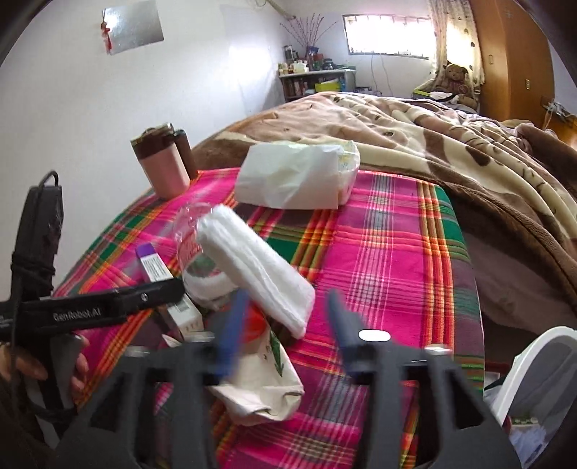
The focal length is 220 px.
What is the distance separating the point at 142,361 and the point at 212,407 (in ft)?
0.31

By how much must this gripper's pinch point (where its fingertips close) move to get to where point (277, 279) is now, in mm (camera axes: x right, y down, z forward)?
(-5, -12, 9)

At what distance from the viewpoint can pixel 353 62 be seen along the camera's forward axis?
1.73 meters

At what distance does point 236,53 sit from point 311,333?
2.01 metres

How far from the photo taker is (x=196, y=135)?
131.4 centimetres

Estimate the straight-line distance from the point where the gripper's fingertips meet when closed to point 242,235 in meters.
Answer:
0.05

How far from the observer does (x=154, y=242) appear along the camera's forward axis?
0.28 metres

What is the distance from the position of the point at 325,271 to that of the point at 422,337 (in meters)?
0.10

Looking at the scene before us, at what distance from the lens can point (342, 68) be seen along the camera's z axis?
1.64 metres

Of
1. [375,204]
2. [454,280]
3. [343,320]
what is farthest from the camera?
[375,204]

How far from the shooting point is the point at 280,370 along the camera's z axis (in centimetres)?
11.3

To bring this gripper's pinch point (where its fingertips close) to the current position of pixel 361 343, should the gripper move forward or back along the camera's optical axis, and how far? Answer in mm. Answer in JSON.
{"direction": "back", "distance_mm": 58}

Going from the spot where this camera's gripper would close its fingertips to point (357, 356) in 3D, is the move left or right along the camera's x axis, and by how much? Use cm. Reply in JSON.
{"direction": "right", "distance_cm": 2.6}

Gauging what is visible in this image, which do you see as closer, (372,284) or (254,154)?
(372,284)

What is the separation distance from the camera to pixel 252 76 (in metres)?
1.56

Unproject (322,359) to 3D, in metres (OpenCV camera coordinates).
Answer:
(0.027, 0.083, 0.138)

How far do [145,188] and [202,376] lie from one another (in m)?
1.35

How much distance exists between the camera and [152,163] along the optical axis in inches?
12.77

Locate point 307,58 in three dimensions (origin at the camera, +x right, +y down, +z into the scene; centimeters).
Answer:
(26.5, -198.7, 183.2)

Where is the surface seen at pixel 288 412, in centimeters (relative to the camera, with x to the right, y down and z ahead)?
(0.3, 8.8, 8.9)

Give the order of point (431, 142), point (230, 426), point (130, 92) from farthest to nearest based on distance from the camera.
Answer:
point (130, 92)
point (431, 142)
point (230, 426)

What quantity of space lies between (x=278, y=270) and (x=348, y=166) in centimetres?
16.1

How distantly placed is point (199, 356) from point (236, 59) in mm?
2003

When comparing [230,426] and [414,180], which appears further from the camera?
[414,180]

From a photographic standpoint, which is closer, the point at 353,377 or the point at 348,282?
the point at 353,377

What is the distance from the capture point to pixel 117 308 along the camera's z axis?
0.328 feet

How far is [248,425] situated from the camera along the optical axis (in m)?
0.09
